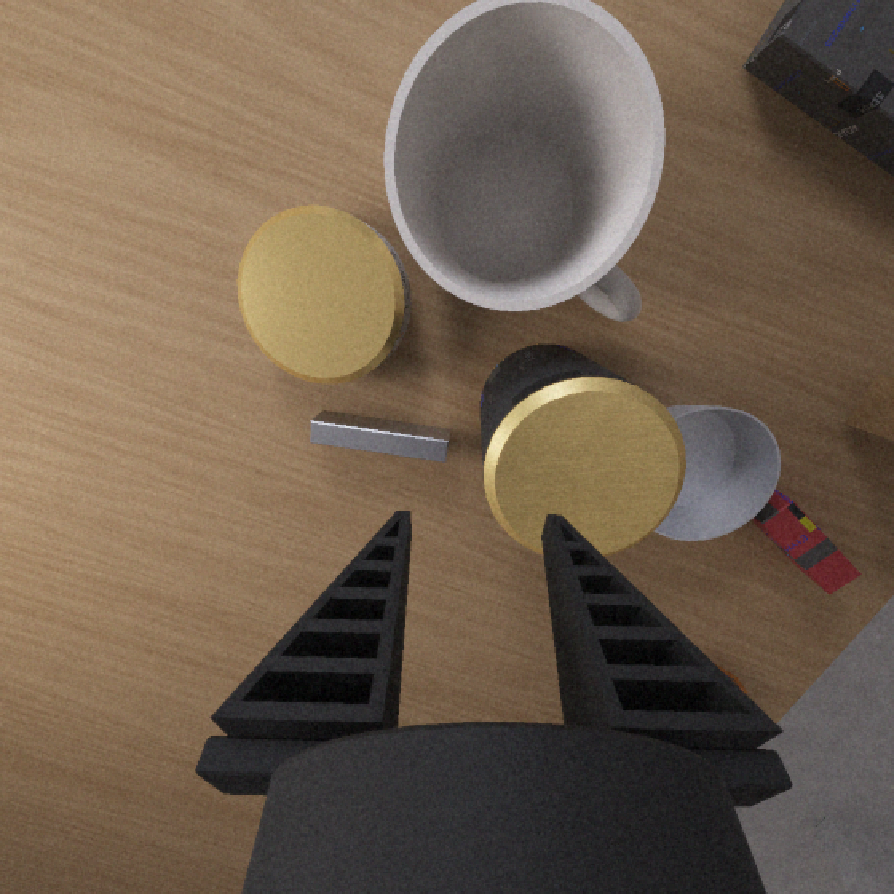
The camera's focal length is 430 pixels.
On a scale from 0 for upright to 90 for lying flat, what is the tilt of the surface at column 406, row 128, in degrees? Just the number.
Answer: 4
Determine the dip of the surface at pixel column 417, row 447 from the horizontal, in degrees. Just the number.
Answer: 0
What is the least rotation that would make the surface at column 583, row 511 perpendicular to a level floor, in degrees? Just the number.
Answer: 90
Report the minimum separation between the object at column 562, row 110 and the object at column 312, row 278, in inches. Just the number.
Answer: 0.7
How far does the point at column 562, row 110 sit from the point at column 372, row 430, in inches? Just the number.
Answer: 6.8
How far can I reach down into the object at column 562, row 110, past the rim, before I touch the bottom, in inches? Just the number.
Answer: 3.2
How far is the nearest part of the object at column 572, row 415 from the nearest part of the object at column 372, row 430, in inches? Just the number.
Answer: 0.8
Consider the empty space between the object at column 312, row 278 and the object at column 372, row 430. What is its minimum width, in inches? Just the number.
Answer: 0.9
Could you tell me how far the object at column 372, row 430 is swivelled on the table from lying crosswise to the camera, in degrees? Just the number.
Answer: 8
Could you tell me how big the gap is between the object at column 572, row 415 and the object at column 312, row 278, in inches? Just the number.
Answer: 2.1
